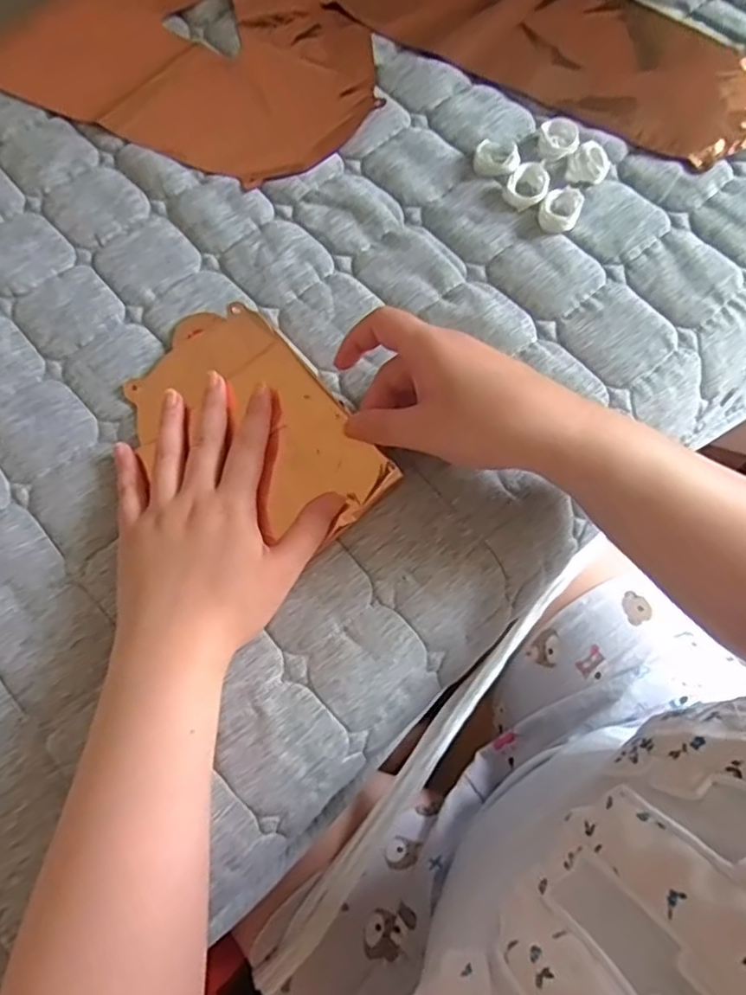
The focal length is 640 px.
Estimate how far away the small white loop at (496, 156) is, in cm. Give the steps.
Opposite edges: (472, 159), (520, 159)
True span ≈ 3.4 cm
Span in the image = 520 − 472 = 48 px
Distance = focal length × true span ÷ span in the image = 640 × 3.4 ÷ 48 = 45.3 cm
